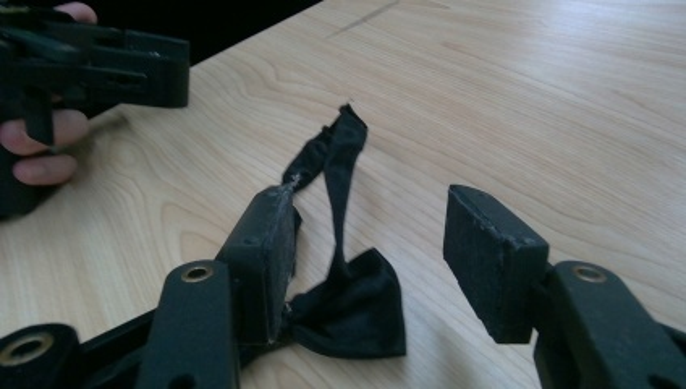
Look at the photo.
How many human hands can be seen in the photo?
One hand is visible, at the left edge.
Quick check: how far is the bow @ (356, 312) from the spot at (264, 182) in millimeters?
98 mm
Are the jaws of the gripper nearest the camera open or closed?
The gripper's jaws are open.
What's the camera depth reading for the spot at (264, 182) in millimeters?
194 mm
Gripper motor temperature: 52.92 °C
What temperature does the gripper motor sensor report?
52.92 °C
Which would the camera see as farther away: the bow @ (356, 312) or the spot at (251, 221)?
the bow @ (356, 312)
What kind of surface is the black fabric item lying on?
It is lying on a light wood-grain tabletop.
